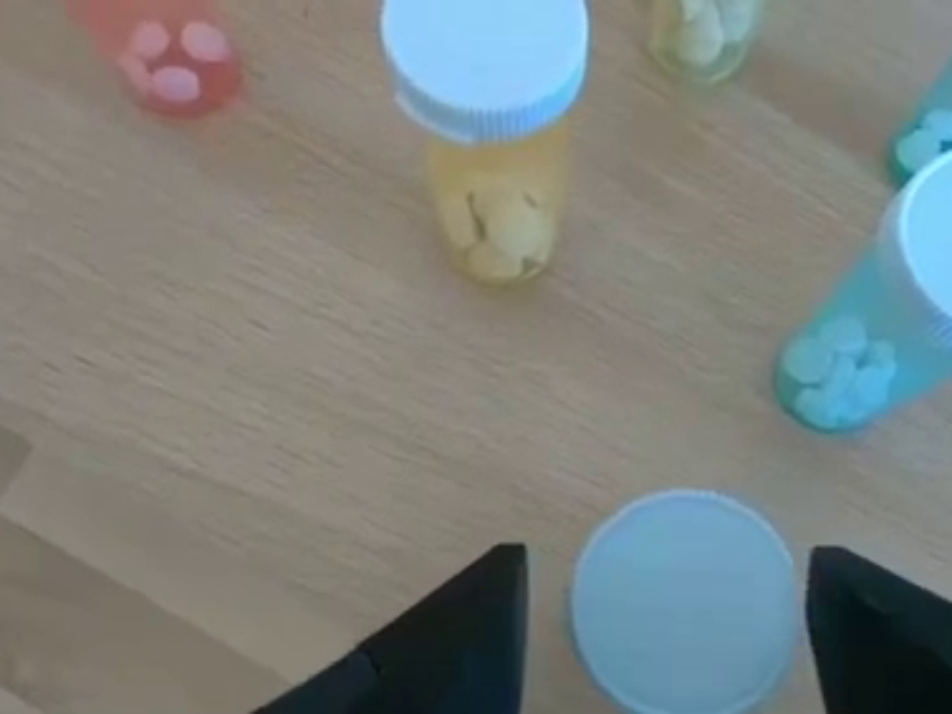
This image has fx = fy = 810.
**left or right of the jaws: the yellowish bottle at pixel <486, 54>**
Left

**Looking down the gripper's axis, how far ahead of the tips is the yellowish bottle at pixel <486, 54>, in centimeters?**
~1.9 centimeters

